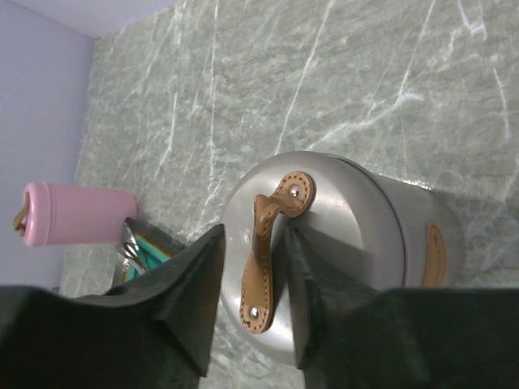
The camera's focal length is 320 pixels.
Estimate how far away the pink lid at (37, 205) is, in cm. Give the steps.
Real span: about 10.1 cm
Edge pixels: (37, 182), (37, 245)
Span in pixels = 245 - 182 = 63 px
Distance from the camera = focal length * real span / span in pixels = 320 * 10.1 / 63 = 51.3 cm
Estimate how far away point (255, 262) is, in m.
0.149
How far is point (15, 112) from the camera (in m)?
0.779
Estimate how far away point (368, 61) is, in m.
0.310
